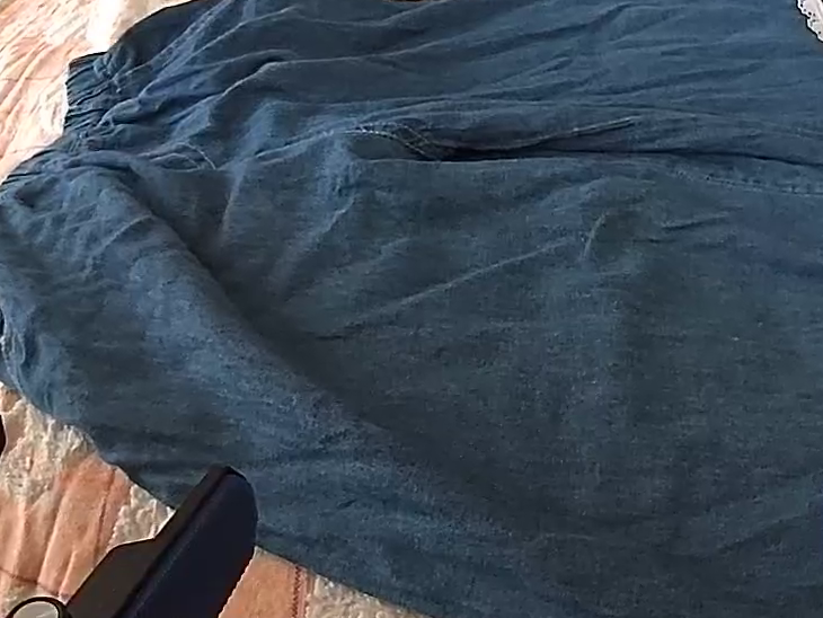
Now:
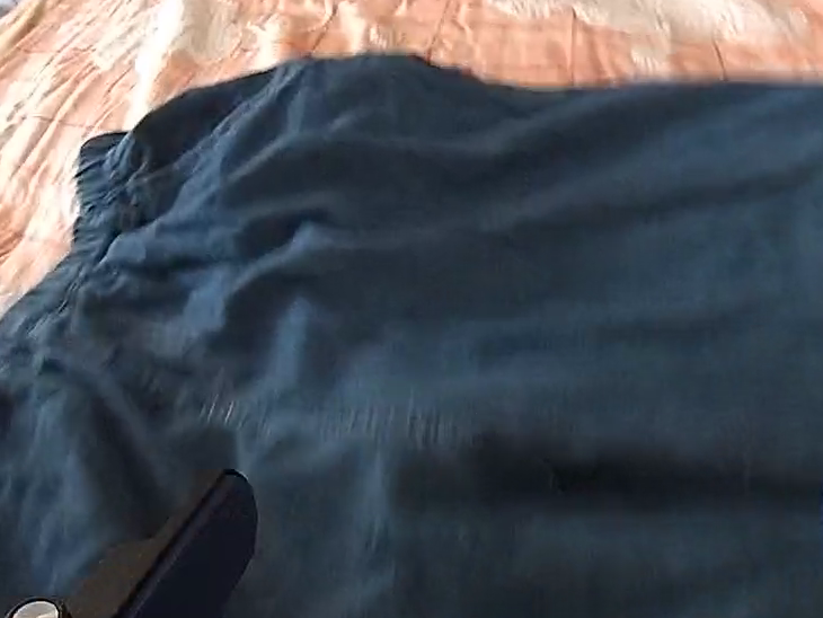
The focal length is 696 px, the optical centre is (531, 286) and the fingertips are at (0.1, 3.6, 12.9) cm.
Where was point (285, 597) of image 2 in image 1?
[274, 240]
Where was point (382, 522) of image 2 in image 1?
[342, 176]
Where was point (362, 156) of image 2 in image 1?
[298, 30]
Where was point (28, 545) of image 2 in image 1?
[67, 247]
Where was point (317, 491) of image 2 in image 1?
[295, 167]
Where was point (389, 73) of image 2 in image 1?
out of view
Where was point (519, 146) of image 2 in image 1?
[404, 23]
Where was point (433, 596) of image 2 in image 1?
[380, 211]
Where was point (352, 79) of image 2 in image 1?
out of view
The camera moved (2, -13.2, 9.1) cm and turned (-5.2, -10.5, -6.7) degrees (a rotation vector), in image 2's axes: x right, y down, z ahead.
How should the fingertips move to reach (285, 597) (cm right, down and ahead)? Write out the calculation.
In image 1: (274, 240)
Lens distortion: too large to triangulate
Depth ~ 16.4 cm
Right of the camera ~ -6.6 cm
Down from the camera ~ 8.3 cm
From the fingertips = (right, down, depth) - fingertips = (-6.6, 8.3, 16.4) - (0.1, 3.6, 12.9) = (-6.7, 4.7, 3.5) cm
Is that point where the fingertips would close? no
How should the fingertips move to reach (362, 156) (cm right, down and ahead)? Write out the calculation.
In image 1: (298, 30)
Lens distortion: too large to triangulate
Depth ~ 25.0 cm
Right of the camera ~ -6.3 cm
Down from the camera ~ -4.8 cm
From the fingertips = (right, down, depth) - fingertips = (-6.3, -4.8, 25.0) - (0.1, 3.6, 12.9) = (-6.4, -8.4, 12.1) cm
Is that point where the fingertips would close? no
